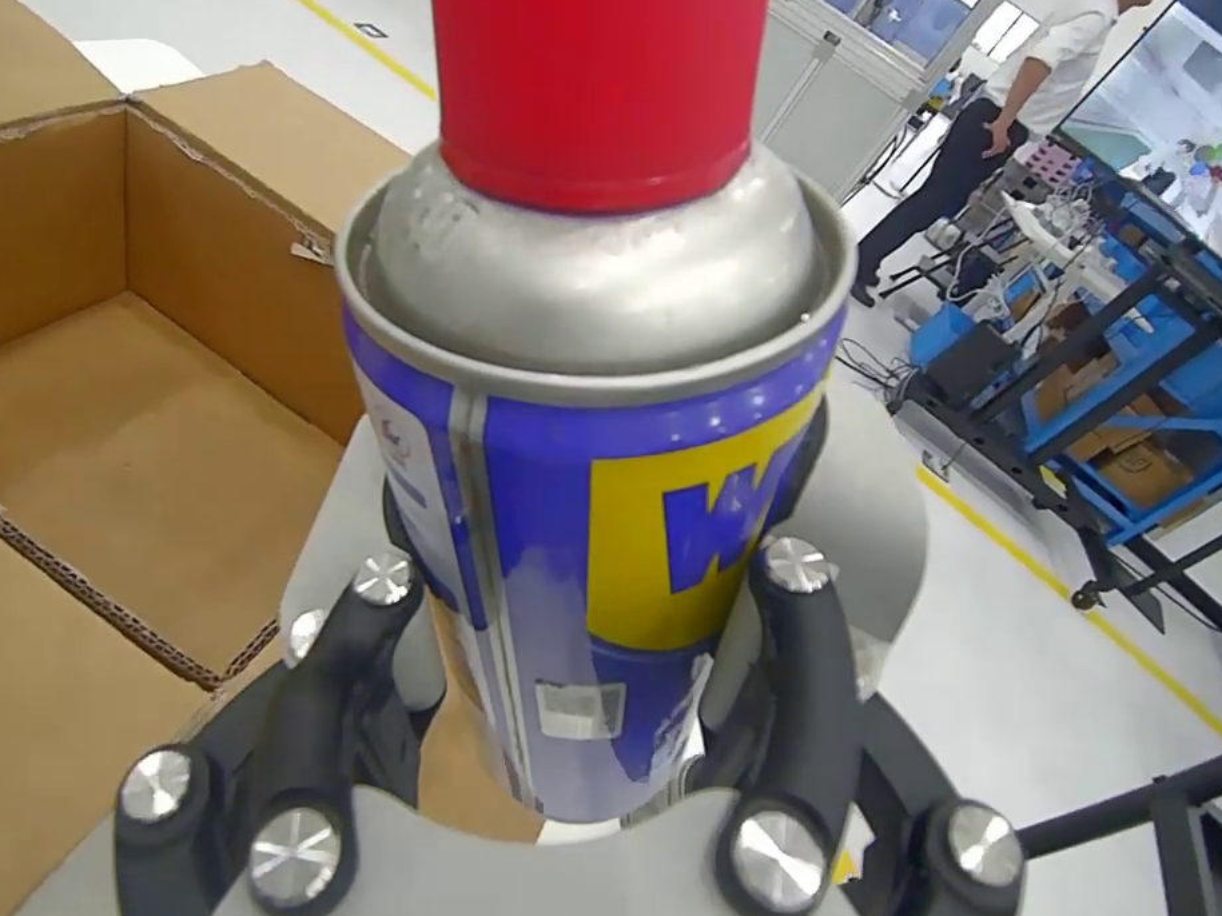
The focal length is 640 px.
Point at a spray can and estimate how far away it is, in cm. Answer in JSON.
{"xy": [594, 299], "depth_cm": 6.5}
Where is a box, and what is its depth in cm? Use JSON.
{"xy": [48, 402], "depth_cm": 40.2}
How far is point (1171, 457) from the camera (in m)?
2.490
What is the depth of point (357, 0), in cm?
282.1
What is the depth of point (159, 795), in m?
0.073
